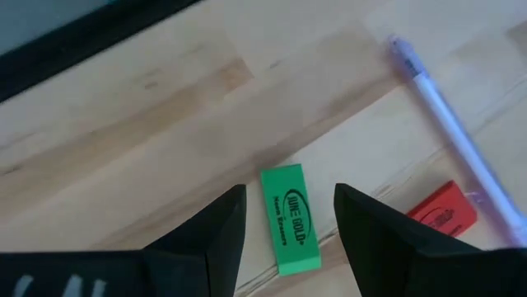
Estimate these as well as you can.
Would shoving the red eraser located at (445, 211) rightward bring it closer to the middle of the picture?
no
If you reflected this image in a mirror held along its side edge, would the reflection show the red eraser located at (445, 211) to the left or right of the green eraser located at (295, 242)?
left
